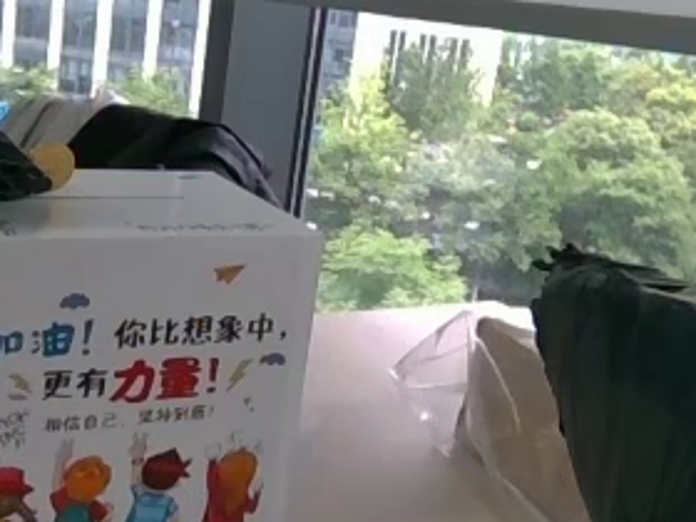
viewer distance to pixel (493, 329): 0.533 m
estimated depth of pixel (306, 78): 1.162 m
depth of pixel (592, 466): 0.096 m
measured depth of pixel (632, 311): 0.090 m
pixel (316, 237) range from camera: 0.418 m
